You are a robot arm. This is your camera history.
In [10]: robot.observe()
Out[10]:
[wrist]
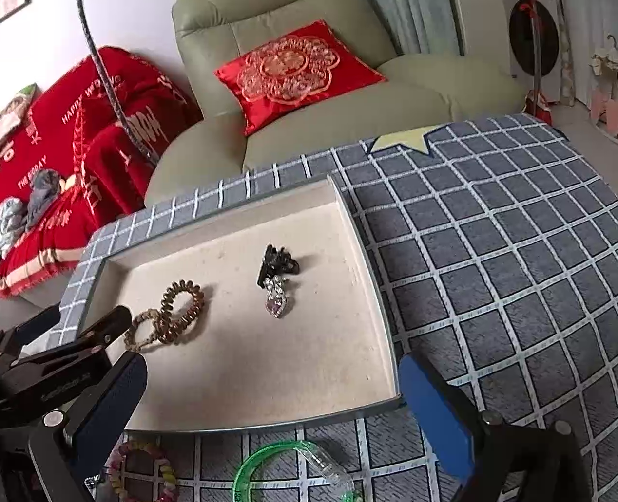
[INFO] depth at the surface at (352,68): 28 inches.
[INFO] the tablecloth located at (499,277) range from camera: 8 inches.
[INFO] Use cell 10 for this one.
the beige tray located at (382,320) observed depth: 7 inches.
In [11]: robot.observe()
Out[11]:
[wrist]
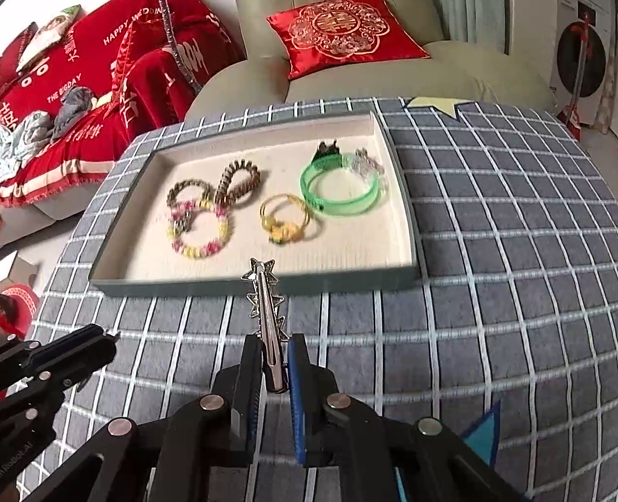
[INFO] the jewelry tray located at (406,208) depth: 9 inches.
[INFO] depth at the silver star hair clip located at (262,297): 5 inches.
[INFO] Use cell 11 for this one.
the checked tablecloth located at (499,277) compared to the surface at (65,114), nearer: The checked tablecloth located at (499,277).
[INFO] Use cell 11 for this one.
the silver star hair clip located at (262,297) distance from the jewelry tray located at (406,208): 6 inches.
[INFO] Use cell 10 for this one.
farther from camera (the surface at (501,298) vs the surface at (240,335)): The surface at (240,335).
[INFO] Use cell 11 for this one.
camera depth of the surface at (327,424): 3 inches.
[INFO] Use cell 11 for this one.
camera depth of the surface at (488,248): 9 inches.
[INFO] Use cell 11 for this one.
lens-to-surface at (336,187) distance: 11 inches.
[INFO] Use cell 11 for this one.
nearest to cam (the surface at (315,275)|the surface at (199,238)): The surface at (315,275).
